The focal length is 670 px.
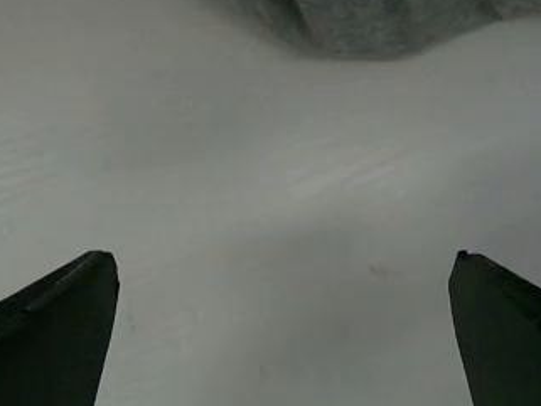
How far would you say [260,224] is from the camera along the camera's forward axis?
234 millimetres

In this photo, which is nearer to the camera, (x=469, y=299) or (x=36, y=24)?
(x=469, y=299)

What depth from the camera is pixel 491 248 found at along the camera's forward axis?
23.9cm

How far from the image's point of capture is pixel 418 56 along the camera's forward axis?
235mm

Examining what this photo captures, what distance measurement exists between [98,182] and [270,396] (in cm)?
9.6

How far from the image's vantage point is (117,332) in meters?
0.232

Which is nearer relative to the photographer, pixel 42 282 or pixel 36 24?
pixel 42 282

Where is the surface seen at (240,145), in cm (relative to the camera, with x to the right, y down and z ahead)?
(-1.1, -2.0, 23.3)

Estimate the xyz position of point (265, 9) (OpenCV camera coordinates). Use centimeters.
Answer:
(-0.2, -6.5, 21.9)

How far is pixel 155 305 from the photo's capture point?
23.3cm

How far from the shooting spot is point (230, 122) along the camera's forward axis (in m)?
0.232

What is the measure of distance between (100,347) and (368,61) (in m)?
0.142

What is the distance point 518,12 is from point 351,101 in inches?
2.71

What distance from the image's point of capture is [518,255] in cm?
23.9

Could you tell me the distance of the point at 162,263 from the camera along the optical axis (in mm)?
232

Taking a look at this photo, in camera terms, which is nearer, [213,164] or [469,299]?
[469,299]

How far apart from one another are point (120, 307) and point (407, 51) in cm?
13.5

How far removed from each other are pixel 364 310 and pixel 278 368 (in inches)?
1.43

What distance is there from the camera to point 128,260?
232mm

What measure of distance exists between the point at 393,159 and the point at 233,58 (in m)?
0.067

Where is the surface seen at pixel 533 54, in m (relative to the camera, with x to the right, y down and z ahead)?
(0.096, -0.054, 0.238)
